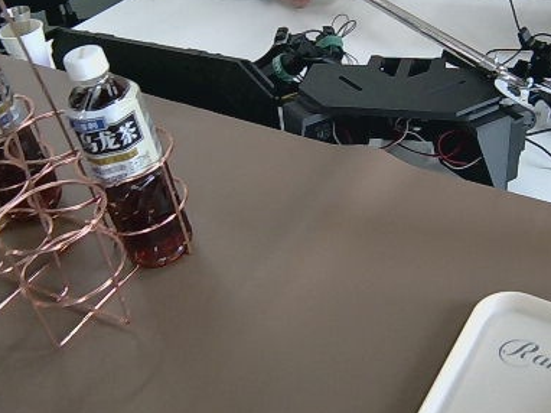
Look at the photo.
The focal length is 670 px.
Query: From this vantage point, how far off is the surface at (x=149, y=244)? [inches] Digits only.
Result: 24.6
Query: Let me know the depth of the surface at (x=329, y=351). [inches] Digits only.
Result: 21.4
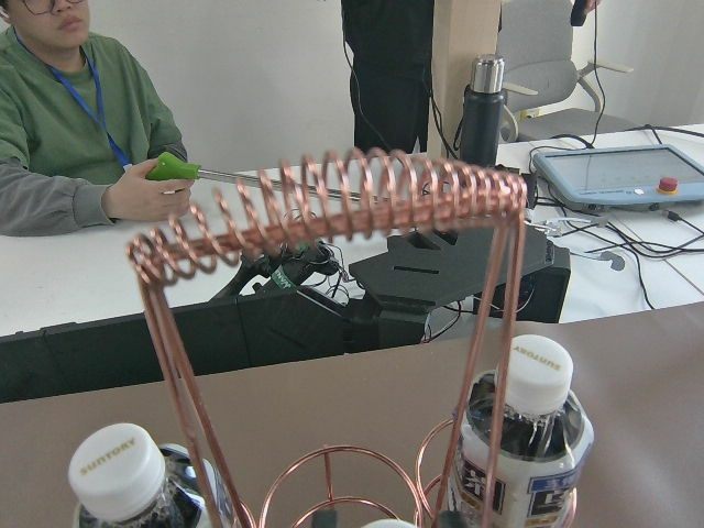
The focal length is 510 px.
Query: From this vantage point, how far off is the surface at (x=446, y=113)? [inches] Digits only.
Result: 39.1
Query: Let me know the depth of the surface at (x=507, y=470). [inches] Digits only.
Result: 8.9
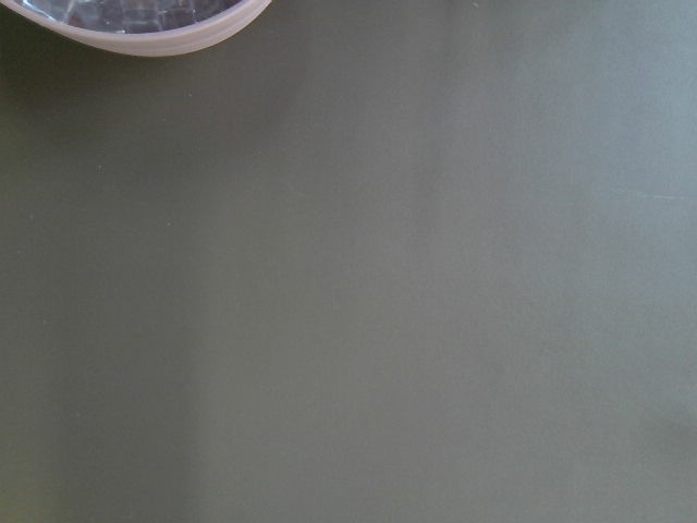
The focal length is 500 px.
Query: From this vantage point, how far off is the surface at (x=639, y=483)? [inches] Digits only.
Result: 14.9
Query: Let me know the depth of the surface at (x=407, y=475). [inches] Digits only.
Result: 14.1
